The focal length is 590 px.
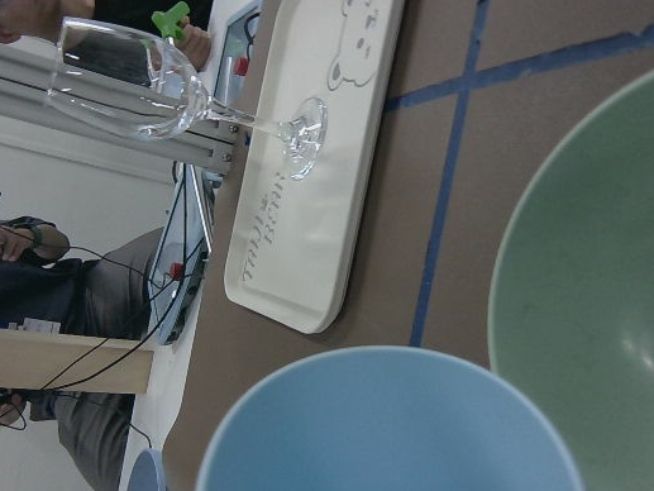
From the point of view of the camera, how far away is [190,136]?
2.088ft

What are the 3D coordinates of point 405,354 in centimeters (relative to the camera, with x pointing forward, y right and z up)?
(16.1, 2.2, -3.0)

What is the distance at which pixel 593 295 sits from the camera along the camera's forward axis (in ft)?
0.659

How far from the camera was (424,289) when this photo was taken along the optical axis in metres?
0.328

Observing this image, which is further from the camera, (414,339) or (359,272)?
(359,272)

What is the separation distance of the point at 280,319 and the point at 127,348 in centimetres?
86.4

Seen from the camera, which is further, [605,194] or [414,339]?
[414,339]

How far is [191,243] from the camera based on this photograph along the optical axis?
1.006m

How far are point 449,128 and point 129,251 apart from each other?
1266mm

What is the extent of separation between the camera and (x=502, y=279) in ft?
0.656

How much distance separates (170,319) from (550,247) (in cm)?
94.7

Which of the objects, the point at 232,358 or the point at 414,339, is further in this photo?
the point at 232,358

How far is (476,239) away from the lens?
298mm

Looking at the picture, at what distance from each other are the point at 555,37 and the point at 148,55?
0.276 meters

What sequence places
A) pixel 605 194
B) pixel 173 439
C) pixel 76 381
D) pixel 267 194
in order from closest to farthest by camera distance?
1. pixel 605 194
2. pixel 267 194
3. pixel 173 439
4. pixel 76 381

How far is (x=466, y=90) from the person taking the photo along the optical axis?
32.7 cm

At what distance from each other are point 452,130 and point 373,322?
4.90 inches

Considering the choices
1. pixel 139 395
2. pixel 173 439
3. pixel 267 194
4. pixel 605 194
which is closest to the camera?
pixel 605 194

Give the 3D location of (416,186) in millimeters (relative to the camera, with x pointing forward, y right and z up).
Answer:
(351, 54, 35)

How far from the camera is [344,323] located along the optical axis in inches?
15.56

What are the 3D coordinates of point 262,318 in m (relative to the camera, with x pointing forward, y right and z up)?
(0.516, -0.056, -0.064)

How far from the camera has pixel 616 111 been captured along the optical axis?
0.578 ft

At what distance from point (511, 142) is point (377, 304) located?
130 mm
